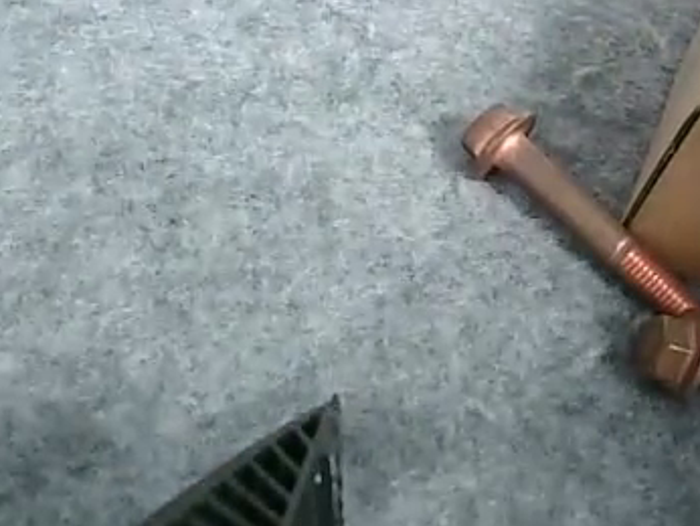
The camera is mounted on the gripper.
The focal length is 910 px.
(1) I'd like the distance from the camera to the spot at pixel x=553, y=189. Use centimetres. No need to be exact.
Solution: 21
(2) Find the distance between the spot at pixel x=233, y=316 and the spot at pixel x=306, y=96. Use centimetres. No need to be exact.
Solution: 7
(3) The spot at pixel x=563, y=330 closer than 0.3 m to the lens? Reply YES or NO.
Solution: YES
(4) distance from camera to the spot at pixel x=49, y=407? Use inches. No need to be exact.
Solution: 7
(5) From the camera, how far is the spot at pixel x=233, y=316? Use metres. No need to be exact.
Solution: 0.19
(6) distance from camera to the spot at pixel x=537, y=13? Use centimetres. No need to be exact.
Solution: 26
